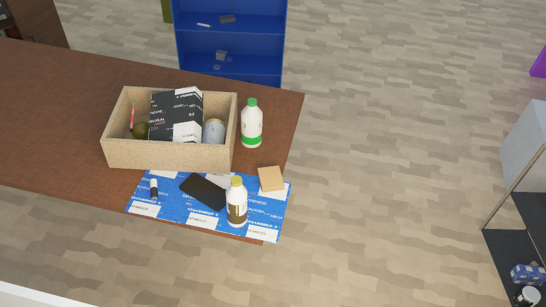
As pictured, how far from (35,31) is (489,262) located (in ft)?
8.823

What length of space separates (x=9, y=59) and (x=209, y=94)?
0.902 metres

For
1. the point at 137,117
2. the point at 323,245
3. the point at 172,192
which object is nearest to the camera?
the point at 172,192

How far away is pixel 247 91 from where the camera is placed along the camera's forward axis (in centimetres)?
160.3

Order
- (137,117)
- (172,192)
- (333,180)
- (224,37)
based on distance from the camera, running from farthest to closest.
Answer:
(224,37) → (333,180) → (137,117) → (172,192)

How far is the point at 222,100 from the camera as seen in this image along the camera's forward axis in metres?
1.412

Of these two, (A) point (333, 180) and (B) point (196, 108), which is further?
(A) point (333, 180)

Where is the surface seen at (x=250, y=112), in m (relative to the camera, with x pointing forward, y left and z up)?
(1.301, 0.070, 0.127)

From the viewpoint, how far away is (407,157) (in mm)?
2502

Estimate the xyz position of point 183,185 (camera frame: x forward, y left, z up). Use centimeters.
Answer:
(126.3, 27.1, -9.7)

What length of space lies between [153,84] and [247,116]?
0.502m

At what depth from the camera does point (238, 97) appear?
157.3cm

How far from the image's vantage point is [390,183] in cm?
235.6

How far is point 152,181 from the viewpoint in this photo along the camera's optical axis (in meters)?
1.251

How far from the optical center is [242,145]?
140.3 cm

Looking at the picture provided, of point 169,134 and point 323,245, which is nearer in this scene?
point 169,134

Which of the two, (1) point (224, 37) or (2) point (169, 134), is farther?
(1) point (224, 37)

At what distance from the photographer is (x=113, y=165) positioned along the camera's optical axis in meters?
1.300

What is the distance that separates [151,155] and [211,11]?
1440mm

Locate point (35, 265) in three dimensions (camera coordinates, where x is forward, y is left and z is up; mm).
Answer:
(1914, 1096, -515)

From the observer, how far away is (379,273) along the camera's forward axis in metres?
1.976

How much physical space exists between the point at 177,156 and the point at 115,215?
3.431 ft

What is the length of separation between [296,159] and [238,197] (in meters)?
1.381
